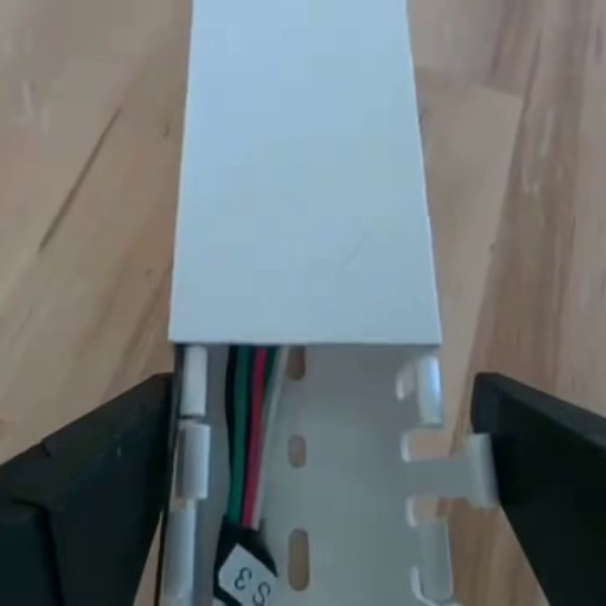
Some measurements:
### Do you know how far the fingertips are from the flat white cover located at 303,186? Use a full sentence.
From the end effector fingertips to the flat white cover located at 303,186 it is 1.7 inches.

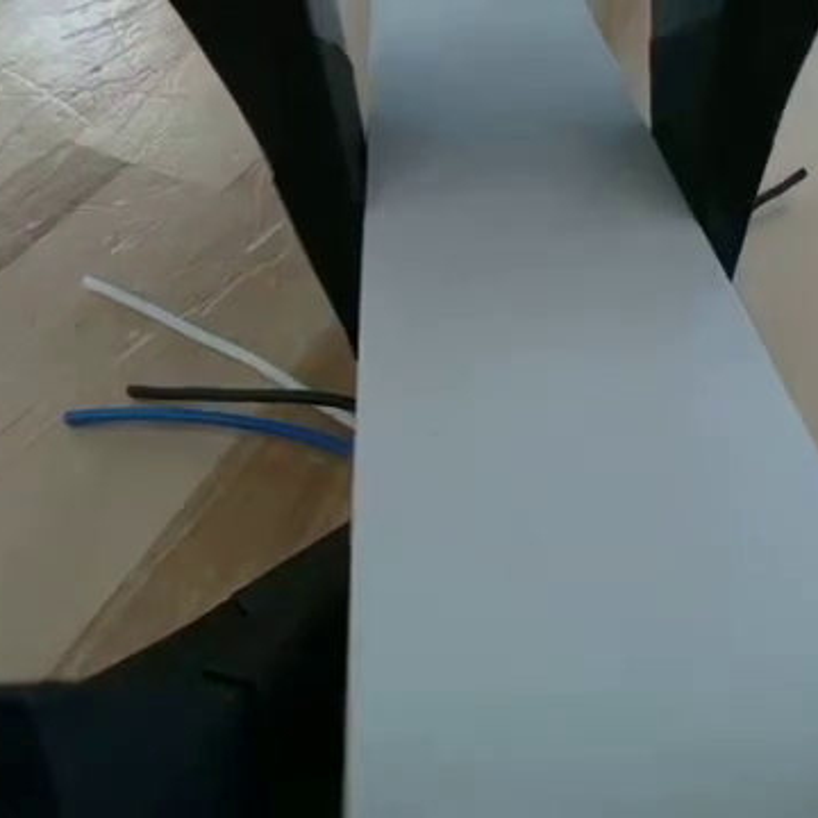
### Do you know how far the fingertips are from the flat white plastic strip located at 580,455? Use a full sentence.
From the end effector fingertips to the flat white plastic strip located at 580,455 it is 1.4 inches.

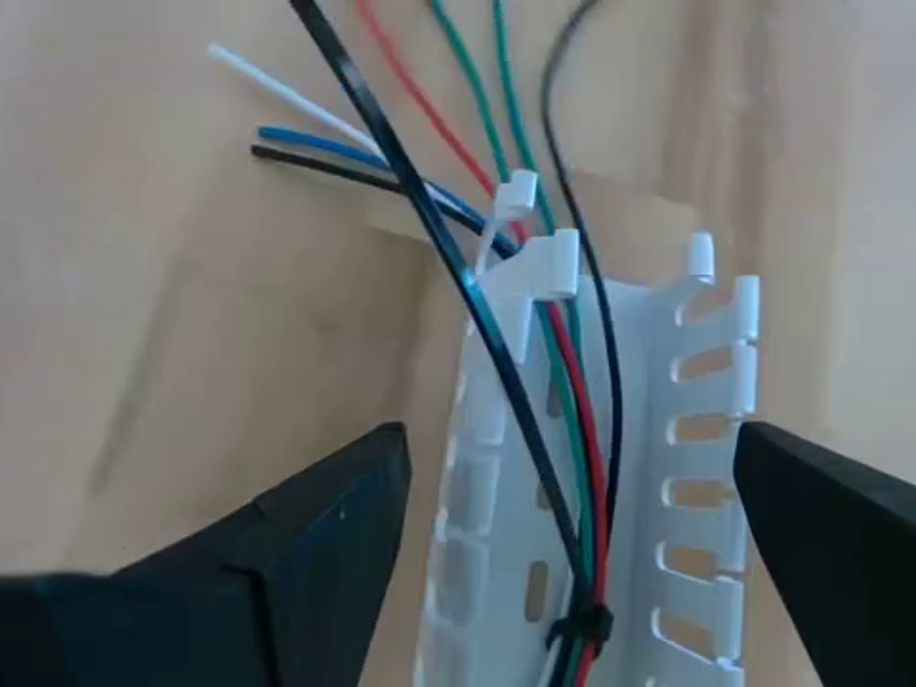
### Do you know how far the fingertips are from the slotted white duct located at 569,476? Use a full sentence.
From the end effector fingertips to the slotted white duct located at 569,476 it is 1.2 inches.

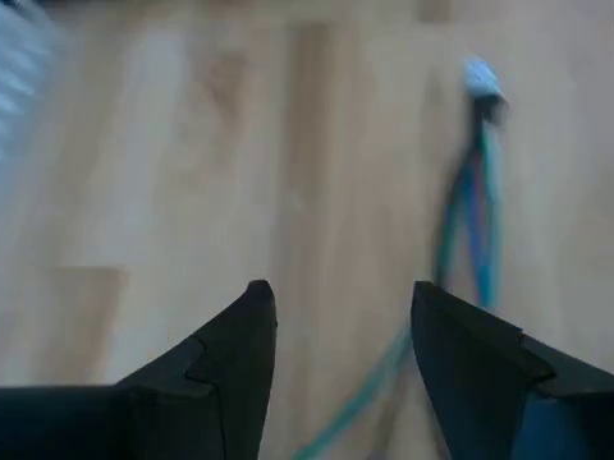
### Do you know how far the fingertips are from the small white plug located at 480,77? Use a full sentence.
From the end effector fingertips to the small white plug located at 480,77 it is 5.7 inches.

